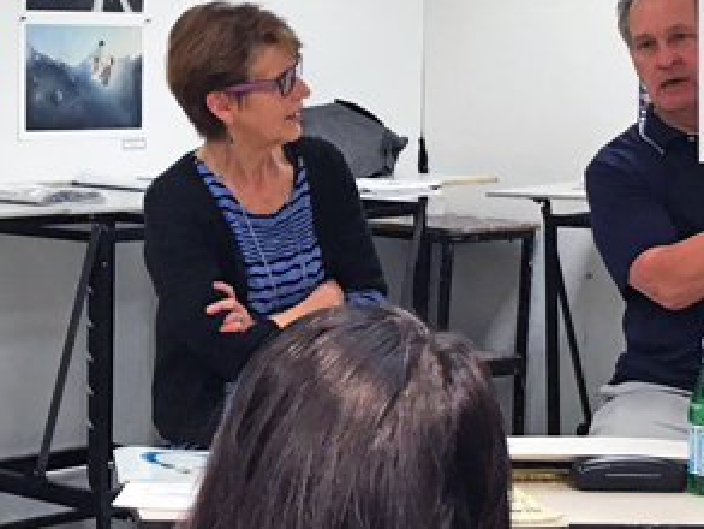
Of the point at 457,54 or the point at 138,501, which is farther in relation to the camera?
the point at 457,54

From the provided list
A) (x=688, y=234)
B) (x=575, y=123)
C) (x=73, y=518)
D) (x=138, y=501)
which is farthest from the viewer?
(x=575, y=123)

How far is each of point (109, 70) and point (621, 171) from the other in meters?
2.23

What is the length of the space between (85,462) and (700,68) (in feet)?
8.86

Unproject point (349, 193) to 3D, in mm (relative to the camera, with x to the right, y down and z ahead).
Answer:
(-5, -133, 3738)

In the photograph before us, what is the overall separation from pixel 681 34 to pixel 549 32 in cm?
254

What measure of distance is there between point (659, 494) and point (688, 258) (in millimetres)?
708

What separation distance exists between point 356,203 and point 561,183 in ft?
6.23

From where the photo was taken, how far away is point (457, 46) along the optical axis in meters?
5.98

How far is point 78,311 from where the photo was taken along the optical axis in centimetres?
476

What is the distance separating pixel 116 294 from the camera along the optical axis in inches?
210

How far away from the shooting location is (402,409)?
4.20 ft

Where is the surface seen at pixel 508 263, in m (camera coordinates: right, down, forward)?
(0.46, 0.00, 5.86)

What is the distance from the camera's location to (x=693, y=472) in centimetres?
249

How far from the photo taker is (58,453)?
5141mm

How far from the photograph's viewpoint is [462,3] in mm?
5969

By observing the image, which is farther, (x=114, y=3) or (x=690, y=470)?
(x=114, y=3)

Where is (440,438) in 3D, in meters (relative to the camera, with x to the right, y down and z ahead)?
(0.06, 0.11, 1.28)

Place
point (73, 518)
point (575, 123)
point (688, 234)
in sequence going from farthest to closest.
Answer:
point (575, 123), point (73, 518), point (688, 234)

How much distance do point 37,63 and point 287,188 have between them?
161 centimetres

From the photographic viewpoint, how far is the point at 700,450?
247 centimetres

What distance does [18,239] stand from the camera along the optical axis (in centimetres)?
507
